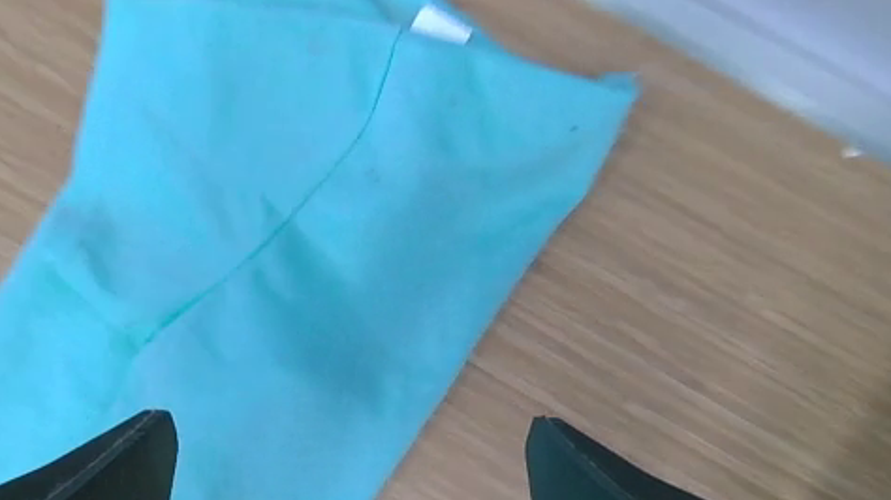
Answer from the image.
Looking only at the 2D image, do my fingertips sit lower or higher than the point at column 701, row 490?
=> The fingertips are higher in the 2D image.
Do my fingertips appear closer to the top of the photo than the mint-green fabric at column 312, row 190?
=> No.
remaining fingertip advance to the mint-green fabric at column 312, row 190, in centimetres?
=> About 18.8 centimetres.
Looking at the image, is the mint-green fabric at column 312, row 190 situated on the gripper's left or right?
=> That's left.
